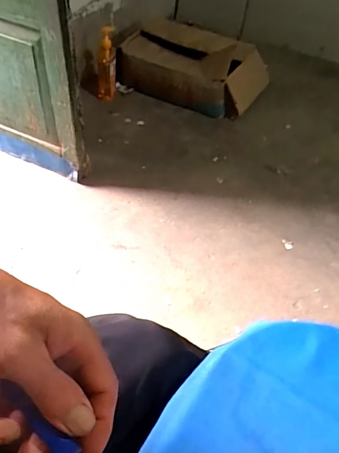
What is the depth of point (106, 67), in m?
1.598
